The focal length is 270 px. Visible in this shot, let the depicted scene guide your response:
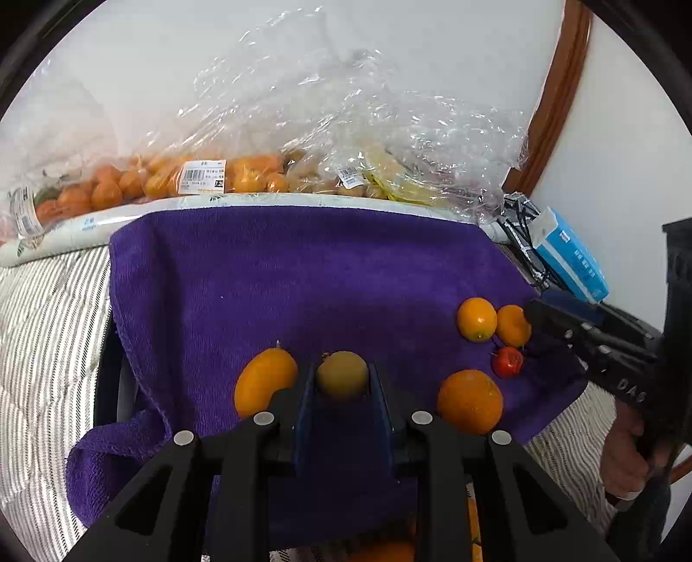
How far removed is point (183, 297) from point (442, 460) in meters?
0.171

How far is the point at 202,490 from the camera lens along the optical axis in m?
0.054

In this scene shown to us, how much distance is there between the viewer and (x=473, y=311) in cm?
18.0

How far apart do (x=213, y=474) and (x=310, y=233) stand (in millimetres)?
181

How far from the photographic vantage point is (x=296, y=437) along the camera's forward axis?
73mm

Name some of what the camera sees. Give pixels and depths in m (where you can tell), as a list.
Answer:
- purple towel [302,268]: 0.199 m
- striped quilted bedcover [39,346]

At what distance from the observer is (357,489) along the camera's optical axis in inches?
4.26

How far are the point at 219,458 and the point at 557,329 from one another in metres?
0.190

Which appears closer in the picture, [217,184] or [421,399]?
[421,399]

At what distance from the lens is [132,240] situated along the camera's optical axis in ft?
0.438

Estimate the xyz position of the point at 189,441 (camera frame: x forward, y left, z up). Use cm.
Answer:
(6.3, 4.6, -4.3)

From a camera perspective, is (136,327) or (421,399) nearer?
(136,327)

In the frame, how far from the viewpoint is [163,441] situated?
0.290 ft

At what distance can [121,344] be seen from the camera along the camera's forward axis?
0.098 metres

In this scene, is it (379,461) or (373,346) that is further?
(373,346)

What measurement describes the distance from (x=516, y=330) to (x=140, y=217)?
0.313 m

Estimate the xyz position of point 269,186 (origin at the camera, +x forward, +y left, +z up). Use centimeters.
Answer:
(24.5, 7.4, 11.6)

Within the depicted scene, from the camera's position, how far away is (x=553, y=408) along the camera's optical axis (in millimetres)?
155
